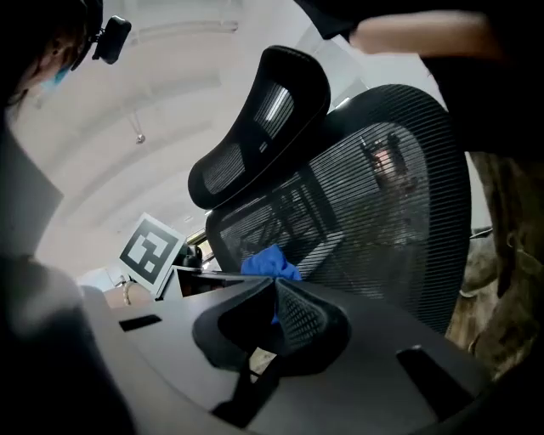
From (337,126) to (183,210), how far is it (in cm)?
685.5

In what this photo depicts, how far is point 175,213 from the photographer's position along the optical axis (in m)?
5.126

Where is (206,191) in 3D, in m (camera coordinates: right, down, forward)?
(-0.164, -0.060, 0.282)

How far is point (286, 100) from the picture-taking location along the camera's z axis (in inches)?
4.82

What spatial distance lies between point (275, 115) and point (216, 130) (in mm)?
4040

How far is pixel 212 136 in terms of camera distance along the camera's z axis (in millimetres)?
3234

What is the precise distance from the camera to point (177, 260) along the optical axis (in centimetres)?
11.8

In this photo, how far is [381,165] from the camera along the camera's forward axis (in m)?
0.117

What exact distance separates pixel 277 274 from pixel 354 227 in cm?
11.9

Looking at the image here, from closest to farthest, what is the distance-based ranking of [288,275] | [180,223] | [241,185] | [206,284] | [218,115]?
[206,284] < [288,275] < [241,185] < [218,115] < [180,223]

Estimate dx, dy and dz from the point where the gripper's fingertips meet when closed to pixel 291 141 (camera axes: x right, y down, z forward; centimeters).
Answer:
(2.6, -14.9, 4.3)

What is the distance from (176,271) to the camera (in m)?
0.103

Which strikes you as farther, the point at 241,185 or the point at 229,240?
the point at 229,240

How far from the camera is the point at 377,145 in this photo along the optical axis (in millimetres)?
112

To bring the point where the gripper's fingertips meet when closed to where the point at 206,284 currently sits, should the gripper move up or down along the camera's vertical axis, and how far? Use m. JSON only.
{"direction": "down", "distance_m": 0.025}

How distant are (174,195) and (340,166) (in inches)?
230.62

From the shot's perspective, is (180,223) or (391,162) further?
(180,223)

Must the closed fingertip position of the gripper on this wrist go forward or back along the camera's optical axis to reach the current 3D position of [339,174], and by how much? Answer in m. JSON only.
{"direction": "forward", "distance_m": 0.040}

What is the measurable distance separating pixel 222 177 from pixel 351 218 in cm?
25.4

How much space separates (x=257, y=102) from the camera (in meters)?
0.158

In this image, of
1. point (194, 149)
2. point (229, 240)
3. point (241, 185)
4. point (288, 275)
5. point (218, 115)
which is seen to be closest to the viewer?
point (288, 275)

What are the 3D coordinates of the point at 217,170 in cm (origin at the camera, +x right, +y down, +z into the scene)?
(-13.1, -10.4, 26.4)

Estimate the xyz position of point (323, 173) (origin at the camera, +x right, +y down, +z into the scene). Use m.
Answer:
(0.062, -0.056, 0.159)

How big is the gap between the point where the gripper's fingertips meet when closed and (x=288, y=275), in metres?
0.068

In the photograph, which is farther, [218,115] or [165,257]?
[218,115]

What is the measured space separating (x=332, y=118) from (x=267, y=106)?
91 mm

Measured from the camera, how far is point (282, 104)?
5.11 inches
